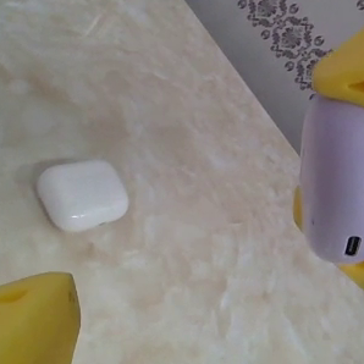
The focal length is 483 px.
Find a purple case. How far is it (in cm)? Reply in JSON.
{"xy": [348, 180], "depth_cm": 11.3}
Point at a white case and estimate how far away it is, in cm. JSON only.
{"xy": [82, 194], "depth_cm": 29.7}
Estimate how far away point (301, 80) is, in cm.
69.8
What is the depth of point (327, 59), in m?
0.129
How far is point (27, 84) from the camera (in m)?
0.352
